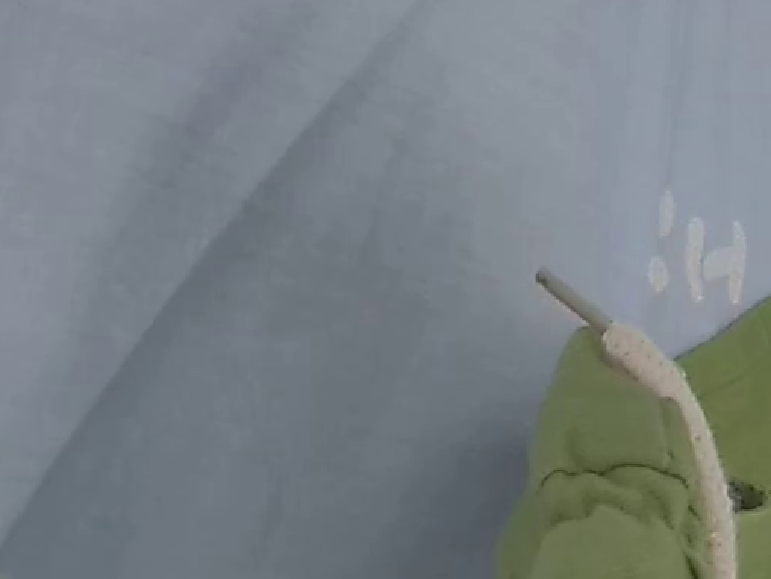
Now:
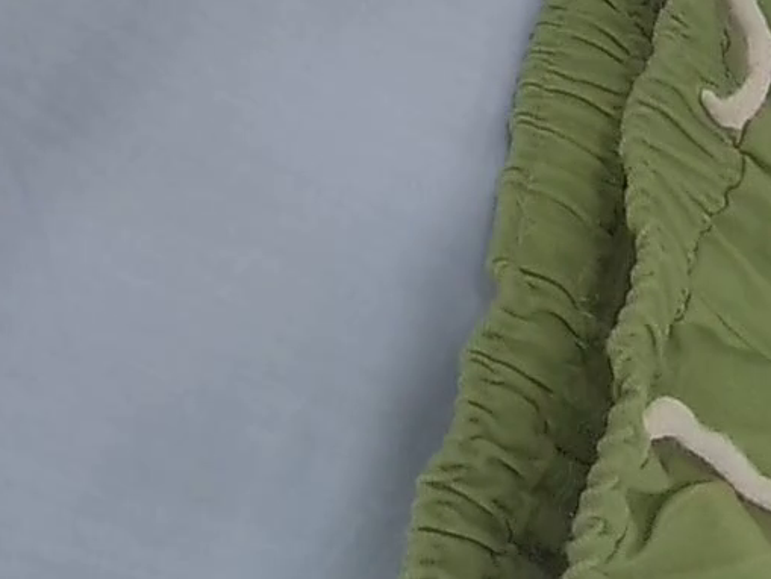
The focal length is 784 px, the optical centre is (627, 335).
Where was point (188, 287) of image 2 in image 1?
out of view
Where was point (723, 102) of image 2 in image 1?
moved
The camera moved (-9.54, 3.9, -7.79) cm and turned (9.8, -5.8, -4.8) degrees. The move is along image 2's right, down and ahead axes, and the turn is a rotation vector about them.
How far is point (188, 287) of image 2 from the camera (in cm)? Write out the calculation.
Match in image 1: out of view, so can't triangulate
Depth by eye ≈ 11.9 cm
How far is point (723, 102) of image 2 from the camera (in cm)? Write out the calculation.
Match in image 1: it moved, so can't triangulate
Depth by eye ≈ 16.4 cm
